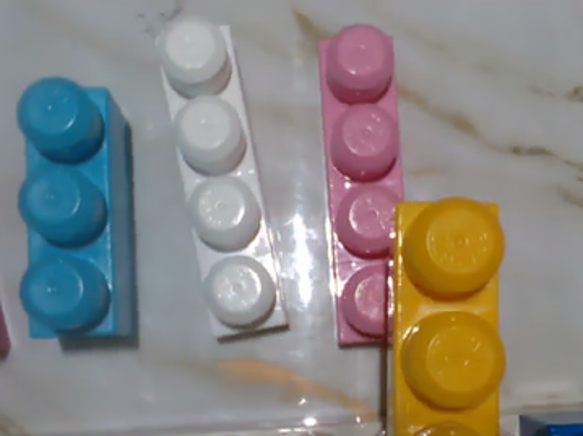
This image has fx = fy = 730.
In a horizontally flipped copy of this photo, is the orange-yellow brick at <449, 363> to the left or right of the blue brick at <77, 188>?
left
If the orange-yellow brick at <449, 363> were spun around to face directly toward the blue brick at <77, 188>, which side of the picture would it be facing, right or left?
left
